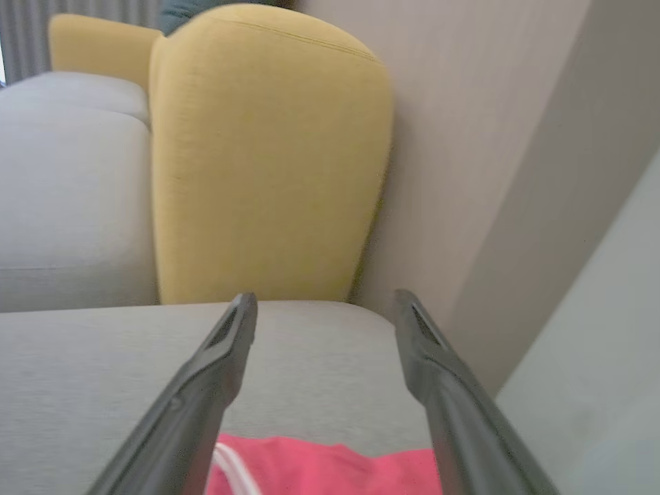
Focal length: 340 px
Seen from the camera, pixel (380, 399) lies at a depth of 30 centimetres.
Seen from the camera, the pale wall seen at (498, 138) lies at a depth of 37 centimetres.
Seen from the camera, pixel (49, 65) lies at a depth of 269 centimetres.
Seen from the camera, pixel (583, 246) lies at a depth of 46 centimetres.
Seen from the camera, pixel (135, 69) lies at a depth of 217 centimetres.
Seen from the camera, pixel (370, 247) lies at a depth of 56 centimetres.
